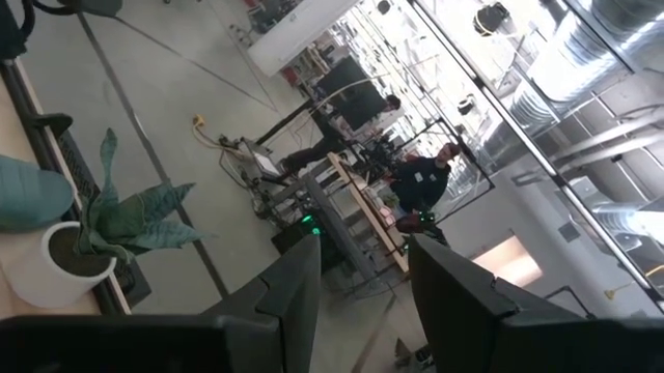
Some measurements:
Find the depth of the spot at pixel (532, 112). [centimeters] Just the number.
336.1

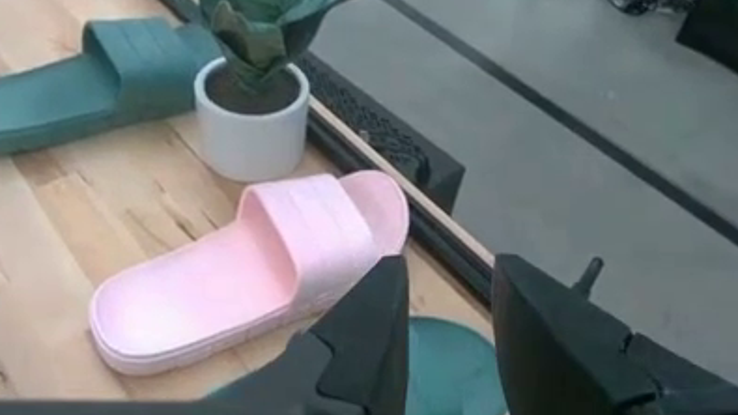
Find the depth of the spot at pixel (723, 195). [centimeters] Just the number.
185.4

